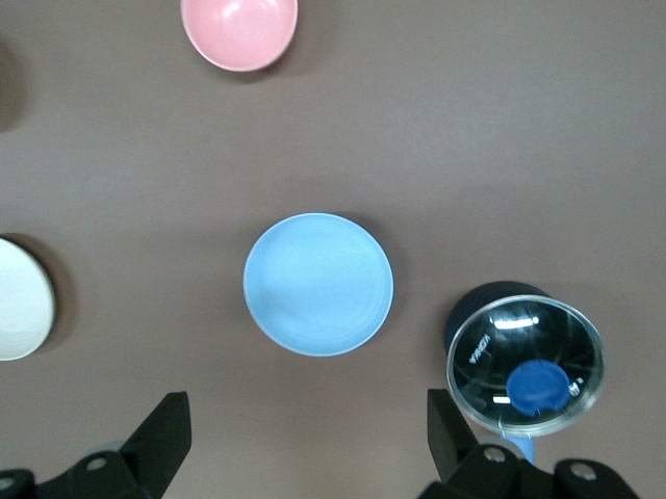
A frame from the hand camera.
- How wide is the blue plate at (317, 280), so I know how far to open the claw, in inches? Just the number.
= 7.9
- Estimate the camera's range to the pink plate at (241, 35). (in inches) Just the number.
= 19.3
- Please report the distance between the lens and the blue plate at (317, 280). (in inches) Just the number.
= 21.5
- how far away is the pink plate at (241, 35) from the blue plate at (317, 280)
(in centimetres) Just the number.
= 32.2
